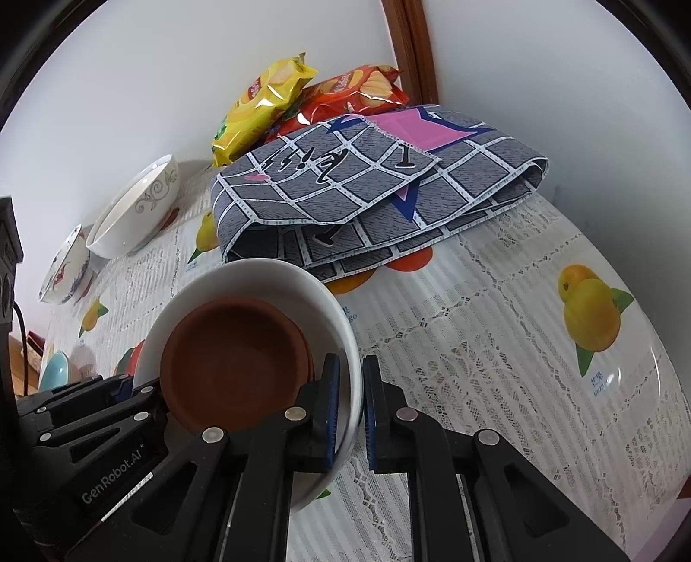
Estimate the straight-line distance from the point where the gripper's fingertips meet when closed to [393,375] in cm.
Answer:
2.5

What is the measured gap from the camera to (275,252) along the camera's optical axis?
175 mm

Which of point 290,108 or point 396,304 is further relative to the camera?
point 290,108

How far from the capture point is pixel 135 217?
242mm

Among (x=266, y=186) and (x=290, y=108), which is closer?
(x=266, y=186)

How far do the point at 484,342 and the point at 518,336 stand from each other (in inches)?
0.89

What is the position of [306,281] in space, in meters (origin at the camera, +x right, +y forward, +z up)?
(-0.019, 0.116, 0.006)

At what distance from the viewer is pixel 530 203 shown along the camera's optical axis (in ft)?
0.577

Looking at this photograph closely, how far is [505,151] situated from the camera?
0.153 meters

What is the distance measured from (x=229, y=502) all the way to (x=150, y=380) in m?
0.094

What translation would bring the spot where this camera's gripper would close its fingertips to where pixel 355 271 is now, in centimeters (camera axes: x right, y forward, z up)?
(0.2, 4.1, 5.1)

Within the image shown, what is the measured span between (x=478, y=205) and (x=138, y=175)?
1.703 ft

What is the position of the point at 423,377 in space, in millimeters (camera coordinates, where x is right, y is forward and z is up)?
(39, 134, -44)

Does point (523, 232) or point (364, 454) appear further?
point (523, 232)

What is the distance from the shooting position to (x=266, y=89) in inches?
9.53

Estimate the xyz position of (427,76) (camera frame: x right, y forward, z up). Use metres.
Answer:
(0.141, 0.354, 0.403)

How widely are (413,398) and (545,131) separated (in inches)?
13.93

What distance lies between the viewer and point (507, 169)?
14.6cm

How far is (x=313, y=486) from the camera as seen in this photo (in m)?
0.075

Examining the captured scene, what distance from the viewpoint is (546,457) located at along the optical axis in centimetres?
9.1

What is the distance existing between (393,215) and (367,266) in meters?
0.040

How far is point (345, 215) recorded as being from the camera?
0.170 m

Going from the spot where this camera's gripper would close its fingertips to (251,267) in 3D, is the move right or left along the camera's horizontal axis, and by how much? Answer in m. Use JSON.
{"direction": "left", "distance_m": 0.051}

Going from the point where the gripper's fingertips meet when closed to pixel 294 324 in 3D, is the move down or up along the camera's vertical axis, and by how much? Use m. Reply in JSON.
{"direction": "up", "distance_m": 0.023}

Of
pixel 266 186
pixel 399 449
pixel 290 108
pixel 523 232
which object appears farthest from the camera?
pixel 290 108

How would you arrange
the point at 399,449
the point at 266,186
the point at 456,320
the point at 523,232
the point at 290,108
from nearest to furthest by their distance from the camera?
1. the point at 399,449
2. the point at 456,320
3. the point at 523,232
4. the point at 266,186
5. the point at 290,108

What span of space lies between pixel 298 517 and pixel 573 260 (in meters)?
0.243
